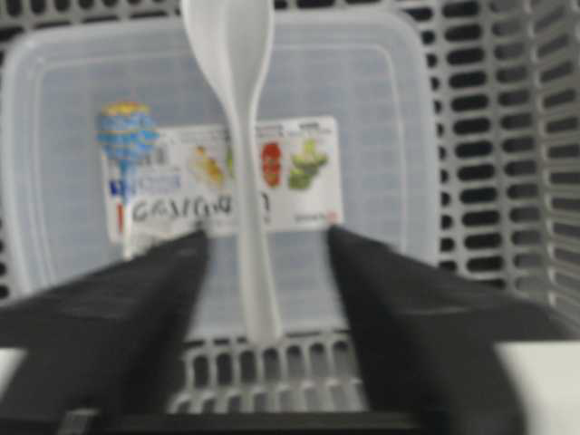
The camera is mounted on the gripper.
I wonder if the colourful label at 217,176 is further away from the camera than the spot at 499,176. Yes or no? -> no
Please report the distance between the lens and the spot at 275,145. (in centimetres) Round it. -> Looking through the camera, the spot at 275,145 is about 27 centimetres away.
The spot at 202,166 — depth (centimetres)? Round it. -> From where the picture was taken, the spot at 202,166 is about 27 centimetres away.
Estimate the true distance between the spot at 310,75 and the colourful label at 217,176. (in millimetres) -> Going straight from the spot at 310,75 to the colourful label at 217,176 covers 64 millimetres.
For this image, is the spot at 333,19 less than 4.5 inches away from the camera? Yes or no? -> no
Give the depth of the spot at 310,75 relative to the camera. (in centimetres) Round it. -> The distance from the camera to the spot at 310,75 is 27 centimetres.
